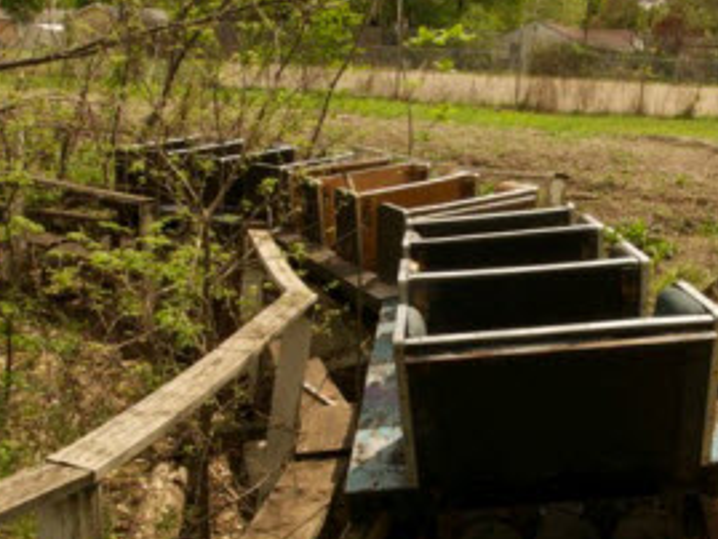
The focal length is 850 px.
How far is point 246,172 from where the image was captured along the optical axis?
7038 millimetres

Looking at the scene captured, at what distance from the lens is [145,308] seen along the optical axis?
17.1ft

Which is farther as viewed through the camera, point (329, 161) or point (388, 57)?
point (388, 57)

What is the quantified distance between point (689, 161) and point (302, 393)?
13079 mm

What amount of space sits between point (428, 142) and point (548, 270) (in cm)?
1421

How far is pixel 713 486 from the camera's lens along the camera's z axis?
2781 millimetres

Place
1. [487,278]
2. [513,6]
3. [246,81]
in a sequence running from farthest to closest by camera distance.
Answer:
1. [513,6]
2. [246,81]
3. [487,278]

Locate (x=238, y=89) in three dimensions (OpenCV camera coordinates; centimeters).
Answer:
(-82, -128, 624)

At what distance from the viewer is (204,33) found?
210 inches

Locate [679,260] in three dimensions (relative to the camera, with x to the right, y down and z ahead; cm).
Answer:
(349, -10, 892)

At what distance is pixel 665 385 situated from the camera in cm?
257

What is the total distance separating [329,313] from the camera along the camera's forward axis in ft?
21.1

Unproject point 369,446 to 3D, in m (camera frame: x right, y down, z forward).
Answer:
(0.05, 0.66, 3.15)

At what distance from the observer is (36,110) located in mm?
5702

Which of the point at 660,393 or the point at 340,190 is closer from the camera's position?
the point at 660,393

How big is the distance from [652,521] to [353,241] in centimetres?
402

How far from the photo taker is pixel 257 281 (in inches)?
219

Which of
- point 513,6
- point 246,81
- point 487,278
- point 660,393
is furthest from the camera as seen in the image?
point 513,6

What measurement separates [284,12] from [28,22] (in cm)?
299

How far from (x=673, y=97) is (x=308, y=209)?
22.6m

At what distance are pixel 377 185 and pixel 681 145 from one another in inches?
502

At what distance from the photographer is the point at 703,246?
9.31m
